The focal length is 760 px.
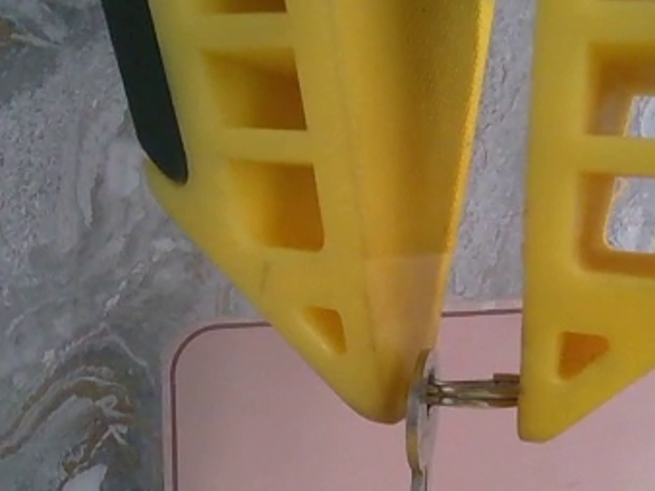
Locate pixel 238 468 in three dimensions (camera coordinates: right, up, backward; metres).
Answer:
(-0.025, -0.064, -0.216)

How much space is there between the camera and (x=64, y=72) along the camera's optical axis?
1.121ft

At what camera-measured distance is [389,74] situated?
8.1 centimetres

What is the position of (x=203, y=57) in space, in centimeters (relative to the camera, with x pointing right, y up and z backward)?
(-1.2, 1.8, -7.8)

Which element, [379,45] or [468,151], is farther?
[468,151]

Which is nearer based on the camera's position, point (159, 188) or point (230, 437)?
point (159, 188)

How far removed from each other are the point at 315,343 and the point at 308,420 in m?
0.137

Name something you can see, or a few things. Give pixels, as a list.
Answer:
- small brass key (418, 464)

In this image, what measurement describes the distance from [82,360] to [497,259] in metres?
0.174

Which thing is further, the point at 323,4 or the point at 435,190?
the point at 435,190

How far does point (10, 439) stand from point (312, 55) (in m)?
0.291

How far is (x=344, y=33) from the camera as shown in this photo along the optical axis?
0.235 ft

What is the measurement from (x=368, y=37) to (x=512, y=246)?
0.782 ft

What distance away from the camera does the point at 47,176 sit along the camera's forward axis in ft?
1.096

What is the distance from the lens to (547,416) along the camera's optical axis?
76mm

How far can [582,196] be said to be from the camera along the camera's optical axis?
6.8 cm

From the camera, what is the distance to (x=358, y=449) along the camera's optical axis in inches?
8.38

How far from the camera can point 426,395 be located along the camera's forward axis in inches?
3.60
